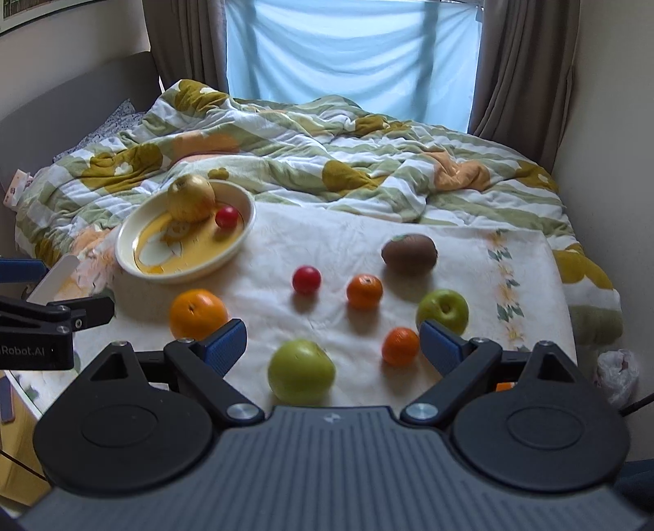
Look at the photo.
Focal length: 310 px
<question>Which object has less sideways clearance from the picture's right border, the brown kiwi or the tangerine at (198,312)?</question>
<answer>the brown kiwi</answer>
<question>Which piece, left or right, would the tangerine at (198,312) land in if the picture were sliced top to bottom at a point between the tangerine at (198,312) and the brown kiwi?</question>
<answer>left</answer>
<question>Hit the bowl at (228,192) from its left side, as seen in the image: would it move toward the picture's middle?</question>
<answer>yes</answer>
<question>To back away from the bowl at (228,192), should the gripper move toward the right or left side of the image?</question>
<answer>right</answer>
